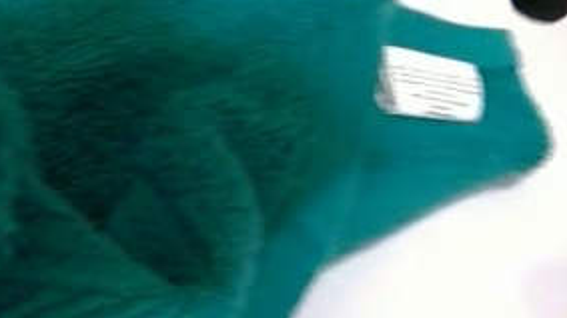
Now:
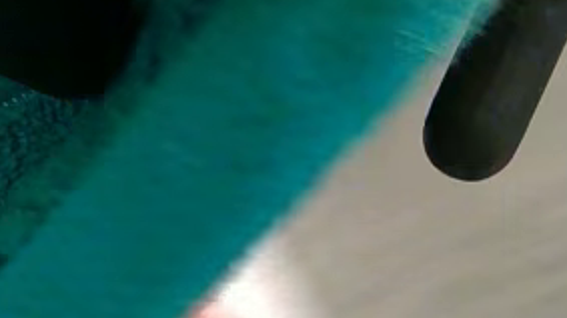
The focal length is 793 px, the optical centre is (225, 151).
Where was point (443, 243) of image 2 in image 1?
out of view
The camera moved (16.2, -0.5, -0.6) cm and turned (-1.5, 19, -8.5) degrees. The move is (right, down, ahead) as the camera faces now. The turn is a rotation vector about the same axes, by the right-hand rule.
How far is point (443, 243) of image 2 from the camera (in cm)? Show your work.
Same point in image 1: out of view, so can't triangulate
Depth ~ 59.4 cm
